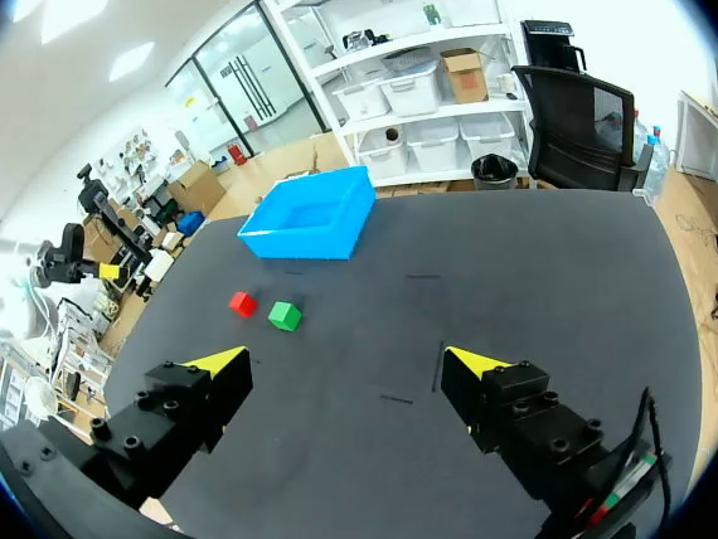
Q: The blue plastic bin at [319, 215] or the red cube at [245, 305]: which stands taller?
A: the blue plastic bin
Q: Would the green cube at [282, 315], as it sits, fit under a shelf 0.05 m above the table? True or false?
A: true
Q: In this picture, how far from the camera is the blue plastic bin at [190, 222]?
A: ~2.787 m
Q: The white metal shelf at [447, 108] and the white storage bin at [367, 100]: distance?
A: ~0.448 m
